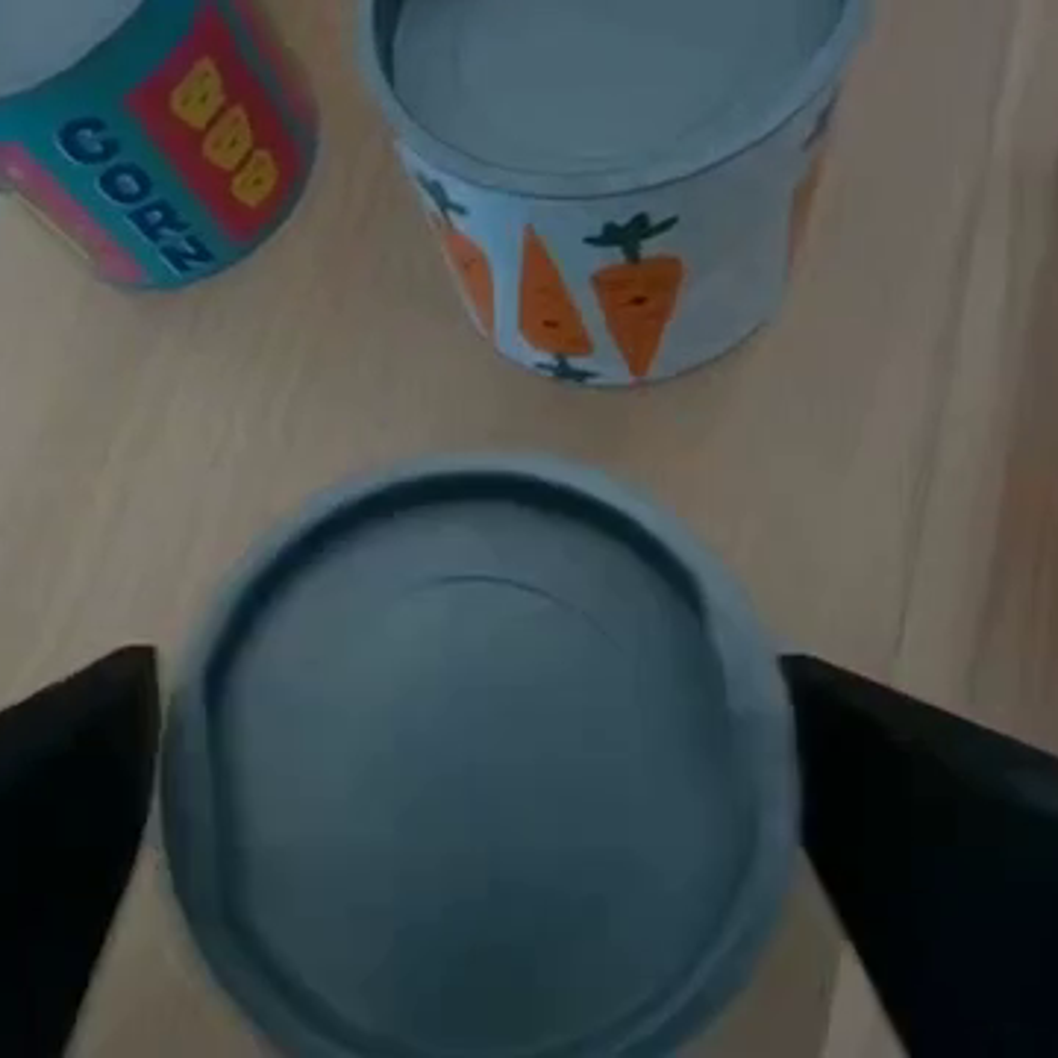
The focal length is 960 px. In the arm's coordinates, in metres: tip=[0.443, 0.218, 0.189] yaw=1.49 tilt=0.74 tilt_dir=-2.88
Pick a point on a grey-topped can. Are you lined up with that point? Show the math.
Grey-topped can: pixel (477, 747)
Going straight down, the gripper lands at: (487, 703)
Offset right in the image ≈ 0.002 m
Offset up in the image ≈ -0.007 m
Image right, in the arm's axes = (cos(yaw), sin(yaw)) = (cos(1.49), sin(1.49)) = (0.081, 0.997)
Image up, in the arm's axes = (-sin(yaw), cos(yaw)) = (-0.997, 0.081)
Move = offset right × image right + offset up × image up = 0.002 × (0.081, 0.997) + (-0.007) × (-0.997, 0.081) = (0.007, 0.001) m
Goal = tip + move = (0.443, 0.218) + (0.007, 0.001) = (0.450, 0.219) m
Length of the move = √(0.007² + 0.001²) = 0.007 m
Lined up (within 0.02 m)? 0.007 < 0.02, so yes
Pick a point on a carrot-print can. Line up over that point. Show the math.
Carrot-print can: pixel (621, 163)
Going straight down, the gripper lands at: (487, 703)
Offset right in the image ≈ 0.021 m
Offset up in the image ≈ 0.062 m
Image right, in the arm's axes = (cos(yaw), sin(yaw)) = (cos(1.49), sin(1.49)) = (0.081, 0.997)
Image up, in the arm's axes = (-sin(yaw), cos(yaw)) = (-0.997, 0.081)
Move = offset right × image right + offset up × image up = 0.021 × (0.081, 0.997) + 0.062 × (-0.997, 0.081) = (-0.060, 0.026) m
Goal = tip + move = (0.443, 0.218) + (-0.060, 0.026) = (0.383, 0.244) m
Length of the move = √((-0.060)² + 0.026²) = 0.065 m
Lined up before the move (within 0.02 m)? 0.065 ≥ 0.02, so no
